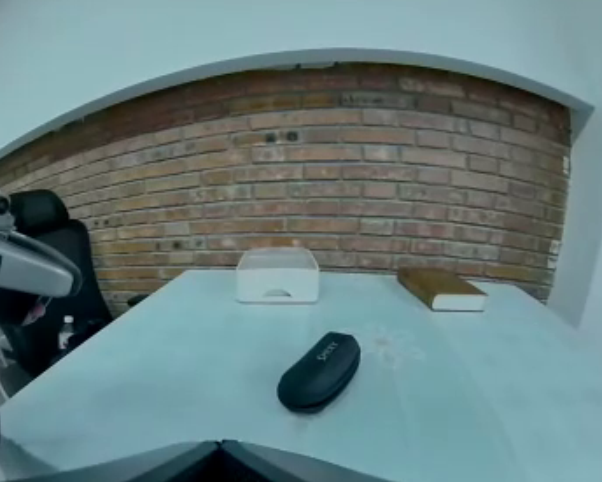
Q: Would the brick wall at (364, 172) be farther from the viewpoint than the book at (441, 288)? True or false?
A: True.
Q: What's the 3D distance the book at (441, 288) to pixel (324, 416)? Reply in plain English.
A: I get 50.3 cm.
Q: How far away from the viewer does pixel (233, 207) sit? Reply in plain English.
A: 94.5 cm from the camera.
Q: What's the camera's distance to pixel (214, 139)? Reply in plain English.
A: Maybe 91.3 cm.
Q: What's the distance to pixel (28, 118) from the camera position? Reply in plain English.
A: 77.0 cm, roughly.
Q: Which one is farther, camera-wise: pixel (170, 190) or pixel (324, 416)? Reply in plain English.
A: That would be pixel (170, 190).
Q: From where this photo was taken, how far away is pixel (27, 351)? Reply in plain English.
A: About 54.0 cm from the camera.
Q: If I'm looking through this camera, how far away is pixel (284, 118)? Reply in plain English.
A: Estimated at 89.7 cm.
